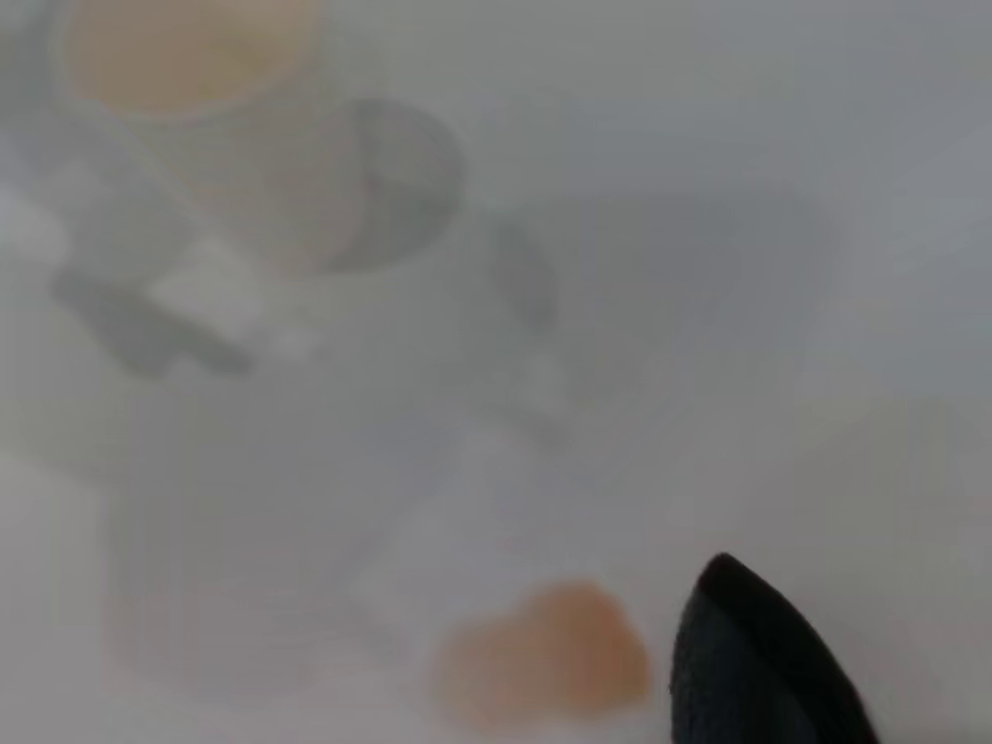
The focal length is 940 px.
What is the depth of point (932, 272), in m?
0.285
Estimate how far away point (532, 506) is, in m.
0.264
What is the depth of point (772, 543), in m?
0.251
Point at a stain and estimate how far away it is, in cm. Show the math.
Position in the image: (543, 659)
Opposite edges: (442, 667), (642, 644)
Size in the image = √((642 − 442)² + (667 − 644)²) = 201 px
True size ≈ 5.2 cm
Distance from the camera = focal length × true size / size in the image = 940 × 5.2 / 201 = 24.3 cm
